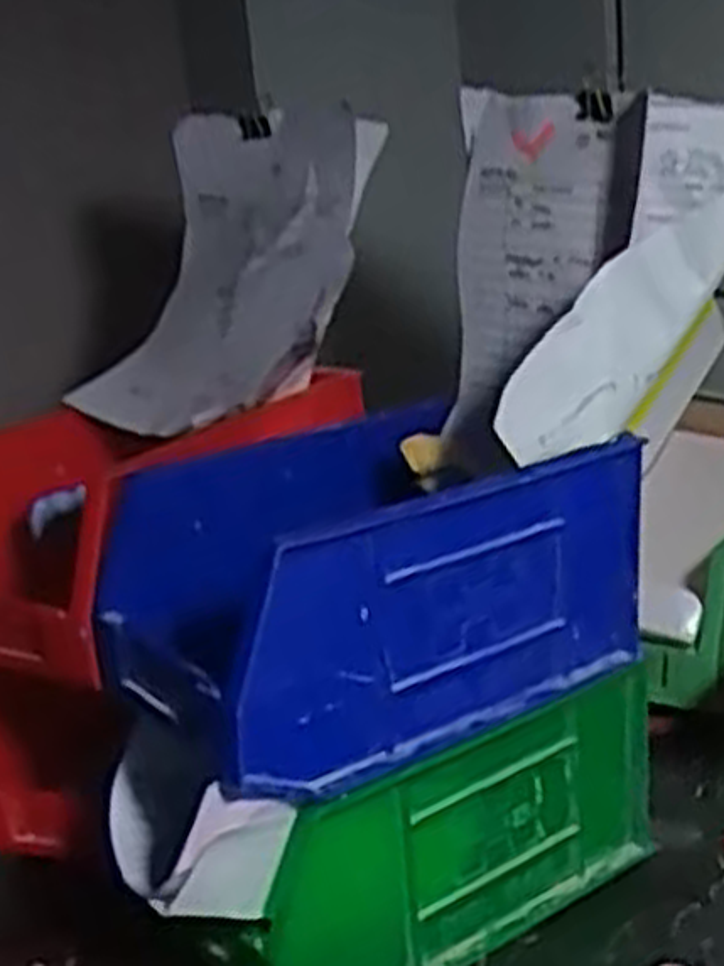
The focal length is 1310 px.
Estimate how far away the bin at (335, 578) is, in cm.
45.8
